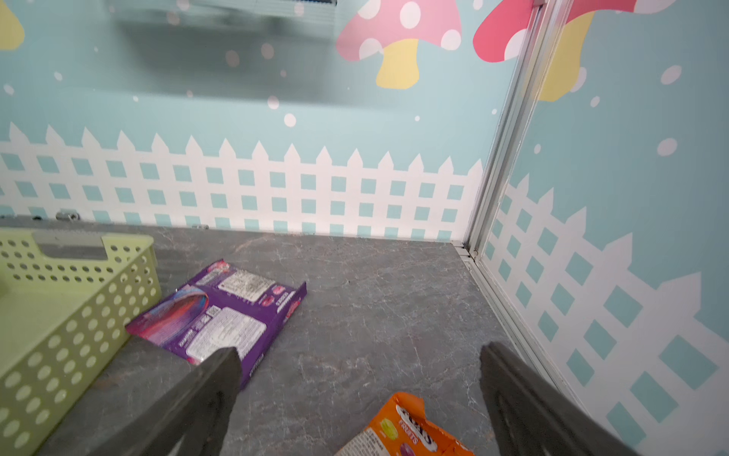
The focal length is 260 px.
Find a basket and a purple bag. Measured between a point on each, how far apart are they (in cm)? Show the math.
Basket: at (69, 288), depth ≈ 33.9 cm
Purple bag: at (231, 307), depth ≈ 31.9 cm
Offset in the image plane ≈ 22.6 cm
Depth offset = 33.9 - 31.9 = 2.0 cm
Distance = √(offset in the image plane² + depth offset²) = √(22.6² + 2.0²) = 22.7 cm
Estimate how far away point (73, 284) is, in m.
0.337
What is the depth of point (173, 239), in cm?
46.4
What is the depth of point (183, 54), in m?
0.416
